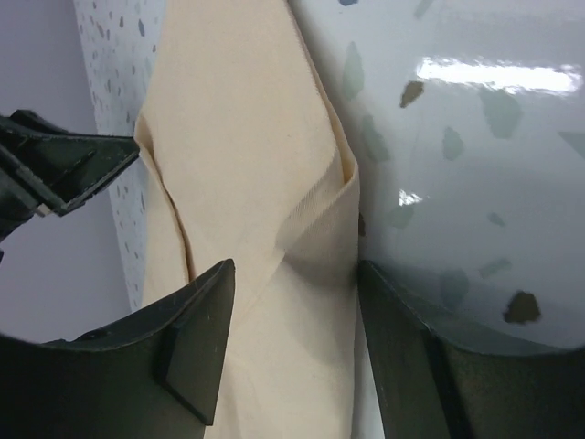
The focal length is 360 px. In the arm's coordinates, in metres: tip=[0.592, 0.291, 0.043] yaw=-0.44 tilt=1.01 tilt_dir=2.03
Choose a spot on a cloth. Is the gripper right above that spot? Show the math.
Cloth: at (249, 157)
Going straight down, the gripper lands at: (316, 261)
Gap right in the picture ≈ -0.068 m
Gap up in the picture ≈ 0.037 m
Picture right, in the arm's axes = (cos(yaw), sin(yaw)) = (cos(-0.44), sin(-0.44)) = (0.905, -0.426)
Picture up, in the arm's axes = (-sin(yaw), cos(yaw)) = (0.426, 0.905)
Move = gap right × picture right + gap up × picture up = -0.068 × (0.905, -0.426) + 0.037 × (0.426, 0.905) = (-0.046, 0.062) m
Target = tip + move = (0.592, 0.291) + (-0.046, 0.062) = (0.546, 0.353) m
Distance to move = √((-0.046)² + 0.062²) = 0.077 m
Lined up (within 0.02 m)? 0.077 ≥ 0.02, so no
